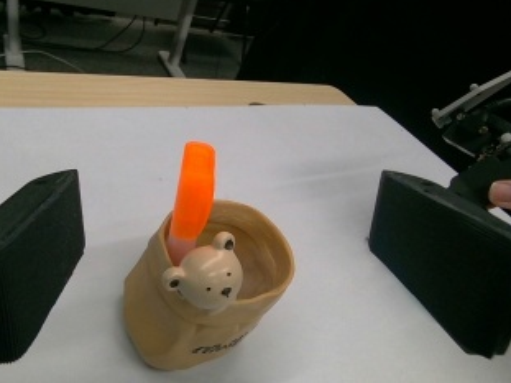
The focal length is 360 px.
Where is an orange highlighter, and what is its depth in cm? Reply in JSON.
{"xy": [197, 179], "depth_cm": 14.9}
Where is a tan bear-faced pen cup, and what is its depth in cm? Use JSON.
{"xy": [183, 334], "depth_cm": 18.0}
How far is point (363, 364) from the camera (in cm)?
25.7
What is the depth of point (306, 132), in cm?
47.4
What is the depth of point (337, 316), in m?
0.28
